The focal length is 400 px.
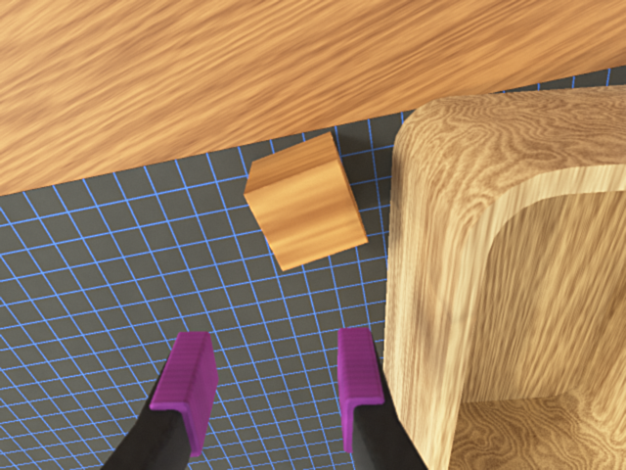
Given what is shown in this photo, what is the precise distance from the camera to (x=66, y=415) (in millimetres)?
261

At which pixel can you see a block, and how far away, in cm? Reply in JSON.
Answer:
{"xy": [304, 203], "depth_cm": 15.2}

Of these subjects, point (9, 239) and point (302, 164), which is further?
point (9, 239)

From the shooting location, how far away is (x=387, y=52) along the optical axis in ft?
0.535

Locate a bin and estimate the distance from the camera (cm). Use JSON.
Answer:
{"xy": [531, 284], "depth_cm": 21.9}

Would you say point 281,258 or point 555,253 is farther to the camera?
point 555,253

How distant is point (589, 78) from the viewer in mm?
170

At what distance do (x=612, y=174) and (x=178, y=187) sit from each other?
162mm

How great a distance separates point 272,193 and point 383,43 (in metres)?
0.076

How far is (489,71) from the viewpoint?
168 mm

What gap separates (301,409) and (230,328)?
0.271 feet

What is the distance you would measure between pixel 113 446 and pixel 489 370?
256 mm

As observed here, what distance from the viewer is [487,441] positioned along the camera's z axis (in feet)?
0.793

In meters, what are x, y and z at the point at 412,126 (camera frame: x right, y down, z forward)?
(0.041, -0.044, 0.166)

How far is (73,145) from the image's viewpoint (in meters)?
0.176

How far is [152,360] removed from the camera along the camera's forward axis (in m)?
0.240

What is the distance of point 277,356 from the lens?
9.54 inches

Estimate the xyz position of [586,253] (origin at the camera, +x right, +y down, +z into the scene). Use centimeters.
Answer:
(14.3, 0.9, 21.0)

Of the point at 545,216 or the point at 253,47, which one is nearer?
the point at 253,47
